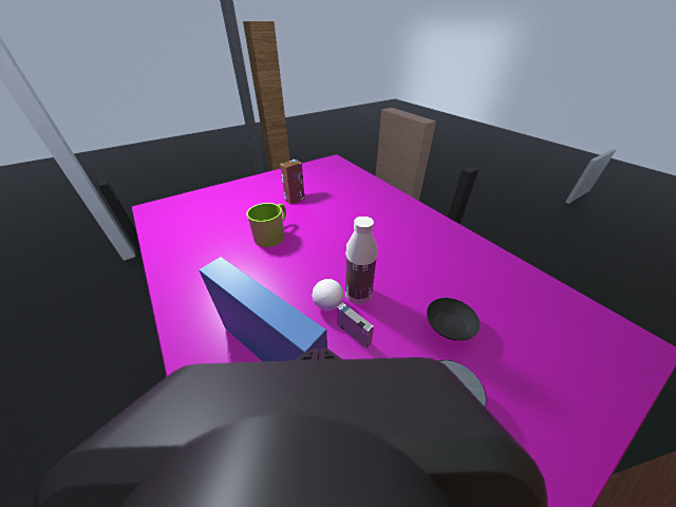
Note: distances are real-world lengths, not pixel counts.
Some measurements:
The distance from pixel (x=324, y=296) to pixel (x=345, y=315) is 5.2 cm.
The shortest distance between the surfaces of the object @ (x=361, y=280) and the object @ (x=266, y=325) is 14.6 cm.
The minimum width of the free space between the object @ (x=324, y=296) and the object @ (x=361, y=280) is 1.0 cm.
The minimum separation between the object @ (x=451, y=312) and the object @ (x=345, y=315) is 9.9 cm.
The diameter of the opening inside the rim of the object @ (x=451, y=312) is 8.3 cm.
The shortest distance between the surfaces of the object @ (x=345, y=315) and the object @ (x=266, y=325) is 8.3 cm.
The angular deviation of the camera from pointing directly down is 49 degrees.
